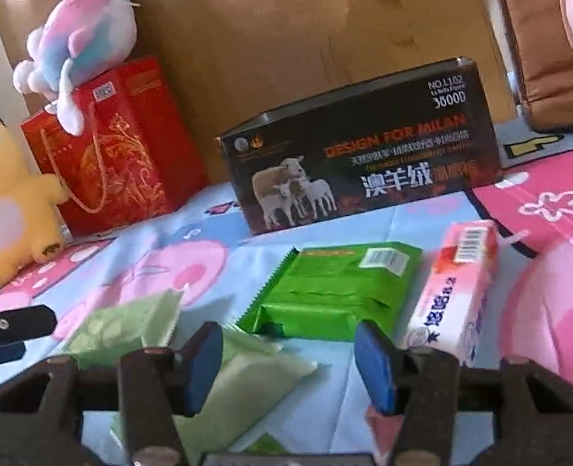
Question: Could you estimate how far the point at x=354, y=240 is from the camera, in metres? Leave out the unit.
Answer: 0.277

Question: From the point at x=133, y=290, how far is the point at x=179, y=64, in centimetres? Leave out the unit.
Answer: 34.6

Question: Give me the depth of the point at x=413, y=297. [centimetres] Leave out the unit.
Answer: 20.1

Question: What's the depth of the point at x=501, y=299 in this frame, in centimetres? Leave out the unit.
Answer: 17.4

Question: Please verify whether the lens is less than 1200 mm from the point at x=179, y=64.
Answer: yes

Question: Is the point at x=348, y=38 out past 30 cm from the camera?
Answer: yes

